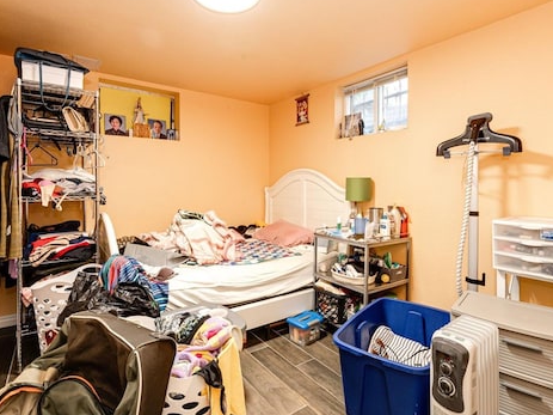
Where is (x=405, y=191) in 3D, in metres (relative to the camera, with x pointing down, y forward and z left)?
(-0.14, 2.76, -1.12)

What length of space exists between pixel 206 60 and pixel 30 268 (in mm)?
2172

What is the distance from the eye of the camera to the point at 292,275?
9.05 ft

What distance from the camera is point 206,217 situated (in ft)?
10.8

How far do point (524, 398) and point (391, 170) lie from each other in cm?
182

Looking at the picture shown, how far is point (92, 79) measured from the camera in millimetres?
3157

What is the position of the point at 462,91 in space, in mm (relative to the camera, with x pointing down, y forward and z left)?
(-864, 2319, -1385)

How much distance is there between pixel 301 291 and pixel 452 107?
1.92m

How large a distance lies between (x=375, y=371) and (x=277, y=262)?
1.28 metres

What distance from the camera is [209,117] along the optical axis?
3.89 m

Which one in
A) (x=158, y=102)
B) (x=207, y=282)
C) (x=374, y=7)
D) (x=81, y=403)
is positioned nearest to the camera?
(x=81, y=403)

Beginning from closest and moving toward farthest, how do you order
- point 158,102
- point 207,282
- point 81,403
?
point 81,403
point 207,282
point 158,102

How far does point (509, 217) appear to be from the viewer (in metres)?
2.13

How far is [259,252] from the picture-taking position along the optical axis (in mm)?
3022

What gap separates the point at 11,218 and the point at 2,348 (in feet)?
3.65

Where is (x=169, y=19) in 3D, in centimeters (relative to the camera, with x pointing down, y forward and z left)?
(-127, 210, 72)

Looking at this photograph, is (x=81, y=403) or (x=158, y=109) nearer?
(x=81, y=403)

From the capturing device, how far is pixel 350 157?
3212 mm

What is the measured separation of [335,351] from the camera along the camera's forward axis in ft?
8.11

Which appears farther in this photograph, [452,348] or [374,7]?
[374,7]

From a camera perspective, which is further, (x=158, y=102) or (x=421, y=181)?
(x=158, y=102)

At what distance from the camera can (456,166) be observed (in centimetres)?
239

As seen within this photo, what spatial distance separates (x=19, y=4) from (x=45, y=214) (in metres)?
1.74
